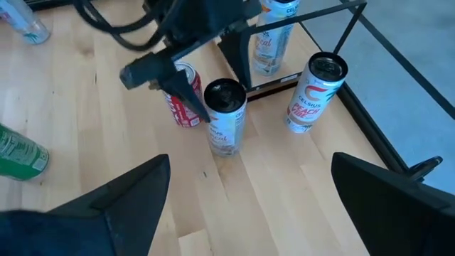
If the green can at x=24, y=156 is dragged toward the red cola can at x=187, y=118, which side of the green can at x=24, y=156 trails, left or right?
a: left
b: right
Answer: a: left
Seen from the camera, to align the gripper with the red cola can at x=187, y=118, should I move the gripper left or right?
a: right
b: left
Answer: b: left
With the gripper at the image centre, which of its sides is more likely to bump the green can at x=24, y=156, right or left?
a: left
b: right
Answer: a: left
